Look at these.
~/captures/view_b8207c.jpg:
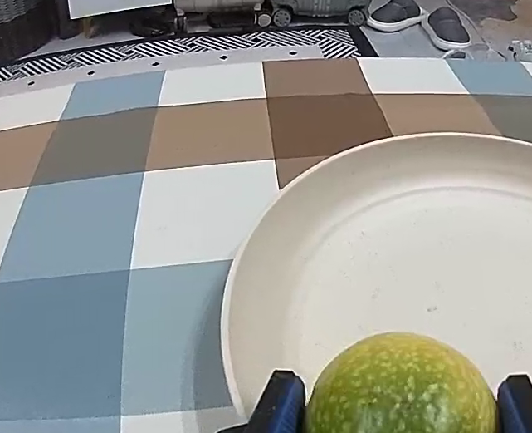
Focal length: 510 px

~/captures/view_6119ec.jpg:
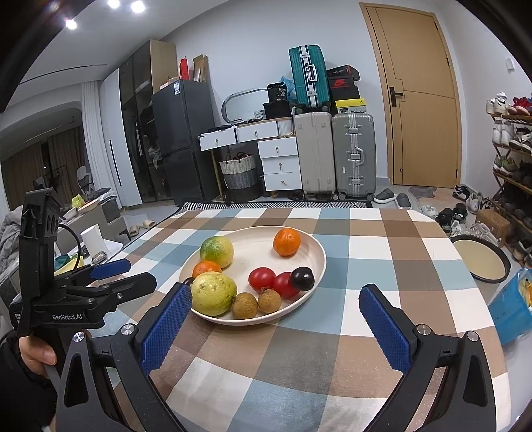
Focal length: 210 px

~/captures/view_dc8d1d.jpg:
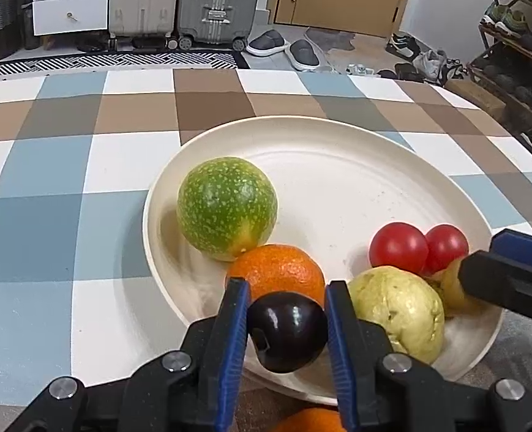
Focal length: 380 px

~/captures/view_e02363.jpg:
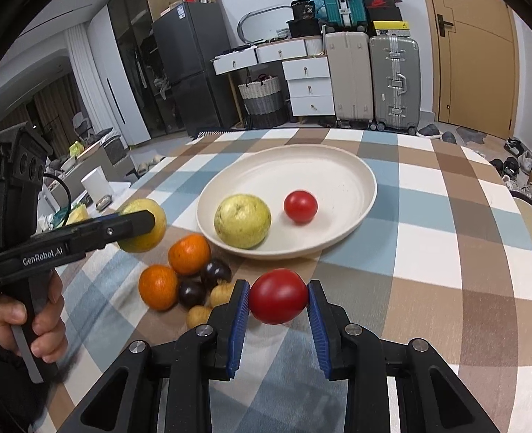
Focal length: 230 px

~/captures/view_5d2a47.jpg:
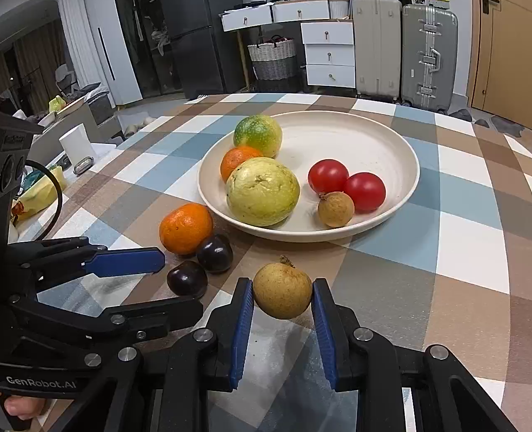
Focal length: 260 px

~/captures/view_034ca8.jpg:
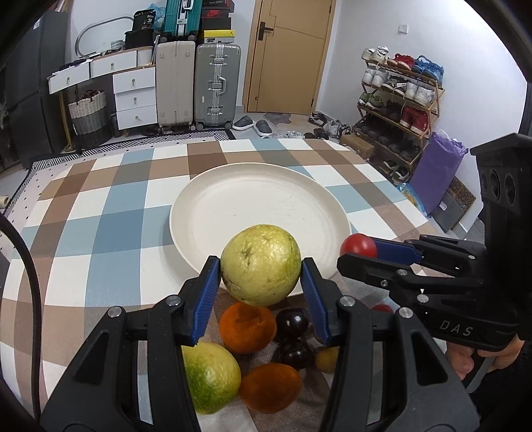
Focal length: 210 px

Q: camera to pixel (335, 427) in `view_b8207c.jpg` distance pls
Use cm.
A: approximately 10.4 centimeters
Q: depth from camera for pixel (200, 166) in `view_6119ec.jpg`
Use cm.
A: approximately 193.8 centimeters
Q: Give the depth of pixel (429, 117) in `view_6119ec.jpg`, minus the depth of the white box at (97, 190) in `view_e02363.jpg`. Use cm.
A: 76.5 centimeters
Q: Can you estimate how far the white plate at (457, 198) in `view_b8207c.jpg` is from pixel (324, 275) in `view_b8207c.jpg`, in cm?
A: approximately 8.5 centimeters
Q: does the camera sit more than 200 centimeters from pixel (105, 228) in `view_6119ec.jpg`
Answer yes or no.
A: no
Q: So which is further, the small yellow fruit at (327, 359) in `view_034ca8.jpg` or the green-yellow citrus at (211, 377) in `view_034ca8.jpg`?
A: the small yellow fruit
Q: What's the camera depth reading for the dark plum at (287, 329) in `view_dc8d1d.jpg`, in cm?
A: approximately 11.3 centimeters
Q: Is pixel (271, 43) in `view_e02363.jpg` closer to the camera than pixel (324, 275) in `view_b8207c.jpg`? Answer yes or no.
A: no
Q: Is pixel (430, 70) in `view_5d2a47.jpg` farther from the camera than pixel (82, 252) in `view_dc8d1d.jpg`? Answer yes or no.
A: yes
